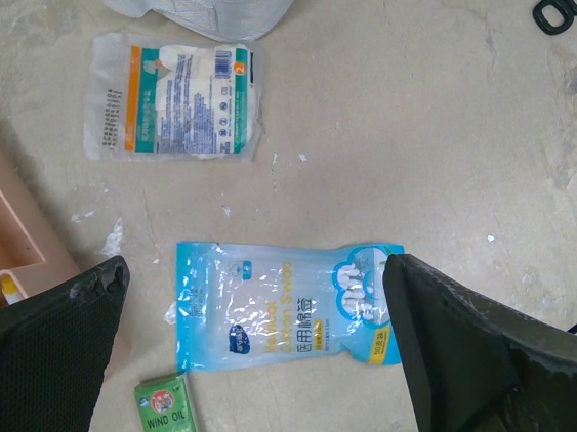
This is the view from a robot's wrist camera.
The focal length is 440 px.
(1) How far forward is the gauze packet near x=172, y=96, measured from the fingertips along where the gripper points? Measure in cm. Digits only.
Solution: 19.1
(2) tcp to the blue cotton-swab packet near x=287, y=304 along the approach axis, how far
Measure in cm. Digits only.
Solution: 7.3
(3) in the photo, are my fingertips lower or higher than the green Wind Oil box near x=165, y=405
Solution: higher
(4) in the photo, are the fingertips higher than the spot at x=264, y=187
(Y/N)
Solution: N
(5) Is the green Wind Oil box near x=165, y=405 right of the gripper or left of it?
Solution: left
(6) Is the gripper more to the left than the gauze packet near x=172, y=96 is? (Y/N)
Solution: N
